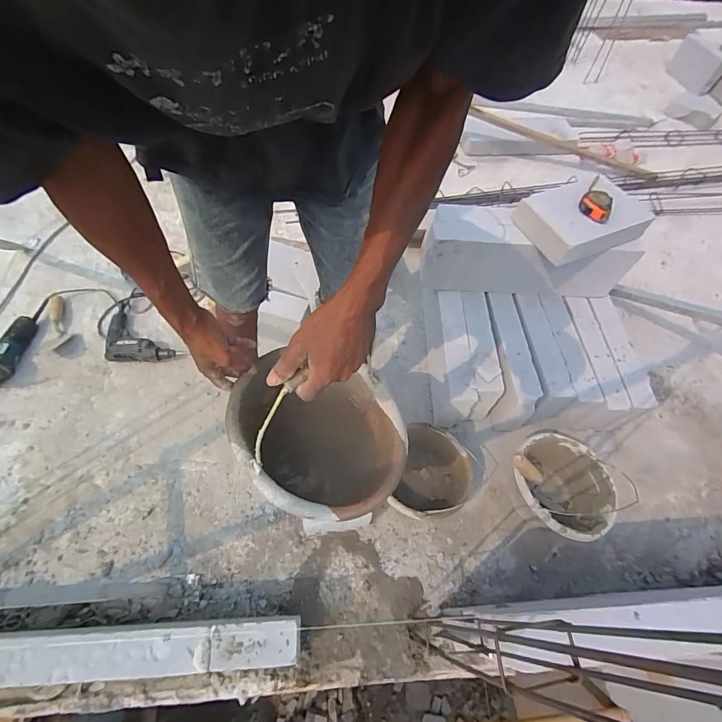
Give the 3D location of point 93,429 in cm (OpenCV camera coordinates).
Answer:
(-81.7, 20.9, 118.1)

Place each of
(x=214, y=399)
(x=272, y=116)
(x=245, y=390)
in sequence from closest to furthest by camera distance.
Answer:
(x=272, y=116), (x=245, y=390), (x=214, y=399)

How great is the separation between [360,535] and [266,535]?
25.2cm

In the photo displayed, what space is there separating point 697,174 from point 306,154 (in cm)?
249.8

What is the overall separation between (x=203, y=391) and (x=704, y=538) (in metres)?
1.600

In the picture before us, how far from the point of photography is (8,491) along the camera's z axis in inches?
42.70

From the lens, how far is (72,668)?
726mm

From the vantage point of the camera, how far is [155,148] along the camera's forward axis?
445mm

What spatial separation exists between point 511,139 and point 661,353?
4.423 feet

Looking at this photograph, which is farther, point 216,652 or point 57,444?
point 57,444

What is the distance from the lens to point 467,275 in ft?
4.026

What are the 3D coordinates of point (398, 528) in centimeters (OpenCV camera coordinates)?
(10.3, 46.6, 107.4)

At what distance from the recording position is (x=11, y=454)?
113.1cm

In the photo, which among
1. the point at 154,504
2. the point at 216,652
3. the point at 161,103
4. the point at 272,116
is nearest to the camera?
the point at 161,103

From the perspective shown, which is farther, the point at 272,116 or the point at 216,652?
the point at 216,652

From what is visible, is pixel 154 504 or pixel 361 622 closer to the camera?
pixel 361 622

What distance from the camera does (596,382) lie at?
1.111 metres

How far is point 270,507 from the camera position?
1.079 meters

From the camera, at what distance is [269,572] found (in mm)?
1001

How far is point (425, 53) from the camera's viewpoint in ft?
0.850

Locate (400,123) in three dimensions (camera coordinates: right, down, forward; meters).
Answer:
(0.038, -0.228, 0.373)

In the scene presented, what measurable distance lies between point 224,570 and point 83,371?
809 mm

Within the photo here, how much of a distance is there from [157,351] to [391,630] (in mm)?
1061
